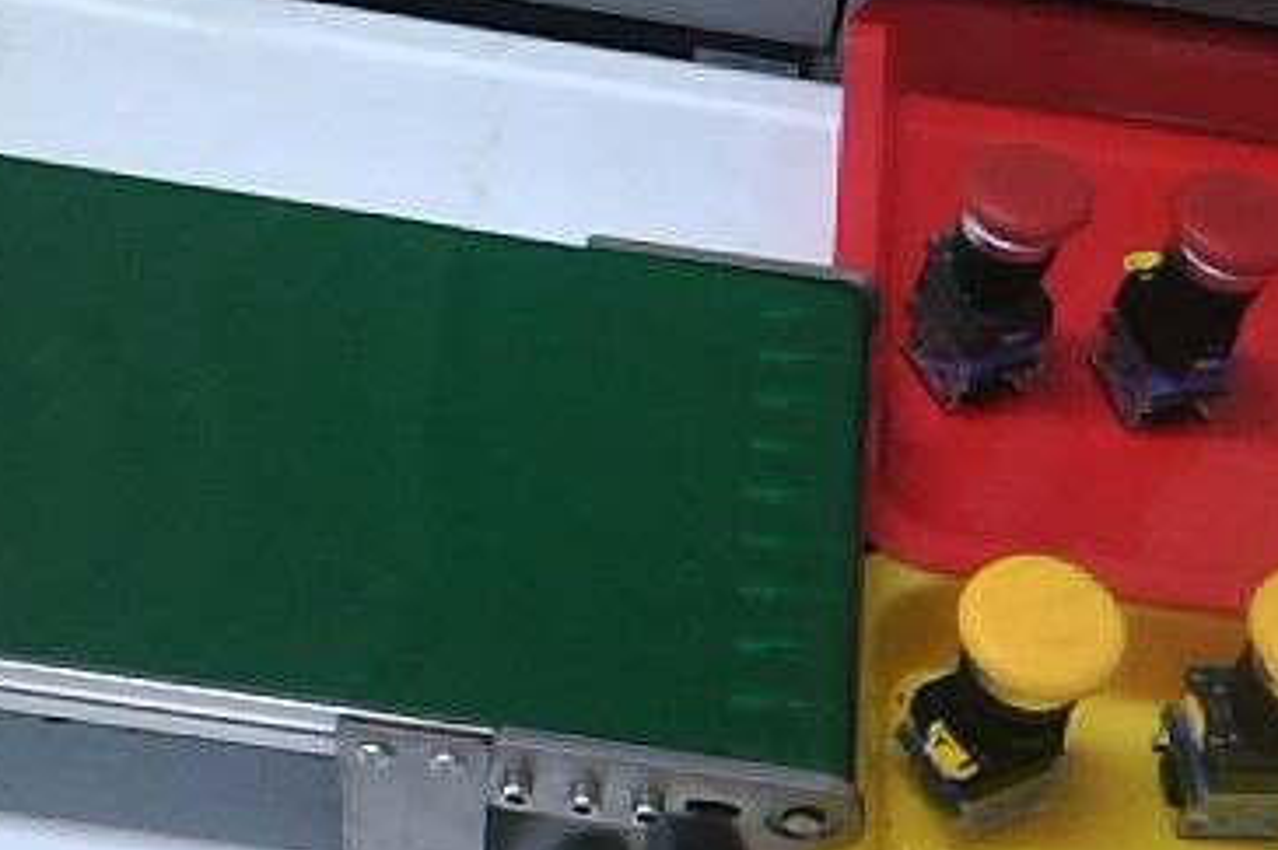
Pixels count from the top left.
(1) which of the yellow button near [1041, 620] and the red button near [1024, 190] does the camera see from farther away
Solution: The red button.
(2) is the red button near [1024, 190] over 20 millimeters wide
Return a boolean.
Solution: True
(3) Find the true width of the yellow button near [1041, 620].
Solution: 36 millimeters.
